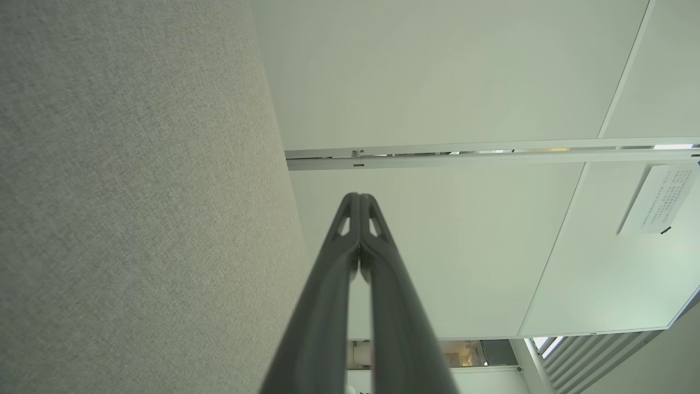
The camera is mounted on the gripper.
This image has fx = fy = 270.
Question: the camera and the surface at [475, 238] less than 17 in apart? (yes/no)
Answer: no

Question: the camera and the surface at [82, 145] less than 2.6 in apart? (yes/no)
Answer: no

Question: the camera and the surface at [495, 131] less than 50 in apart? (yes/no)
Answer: yes

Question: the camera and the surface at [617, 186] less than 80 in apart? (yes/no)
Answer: yes

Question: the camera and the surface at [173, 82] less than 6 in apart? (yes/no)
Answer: no

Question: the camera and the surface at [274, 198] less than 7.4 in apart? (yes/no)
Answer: no

